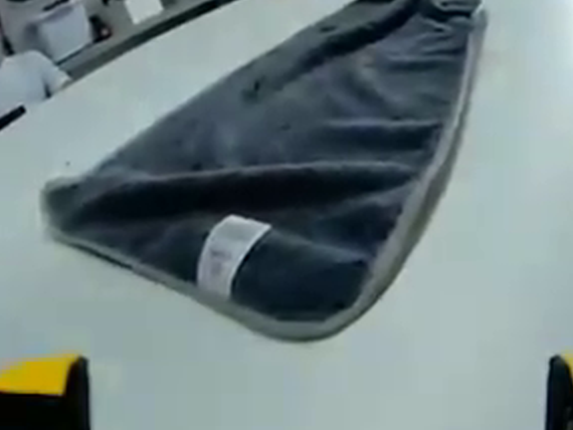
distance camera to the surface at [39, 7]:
226.8 centimeters
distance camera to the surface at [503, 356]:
15.5 centimeters
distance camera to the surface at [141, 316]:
24.5 centimeters
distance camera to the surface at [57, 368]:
9.7 centimeters
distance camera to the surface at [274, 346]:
20.1 centimeters
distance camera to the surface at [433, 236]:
22.3 centimeters
